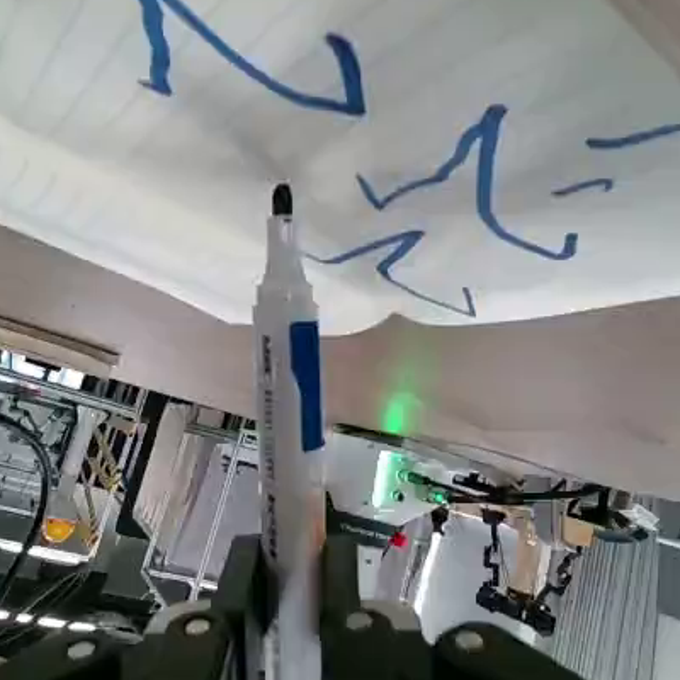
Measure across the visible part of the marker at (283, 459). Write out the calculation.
Physical span ≈ 1.2 cm
Edges: (261, 460), (321, 458)
Span in the image = √((321 - 261)² + (460 - 458)²) = 60 px
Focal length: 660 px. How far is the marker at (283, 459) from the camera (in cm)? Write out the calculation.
Distance from the camera = focal length × physical span / span in the image = 660 × 1.2 / 60 = 13.2 cm
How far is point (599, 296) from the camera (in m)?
0.176
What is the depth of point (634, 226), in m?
0.137
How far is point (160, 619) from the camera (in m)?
0.112
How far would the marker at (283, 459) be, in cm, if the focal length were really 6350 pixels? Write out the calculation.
Distance from the camera = focal length × physical span / span in the image = 6350 × 1.2 / 60 = 127.0 cm
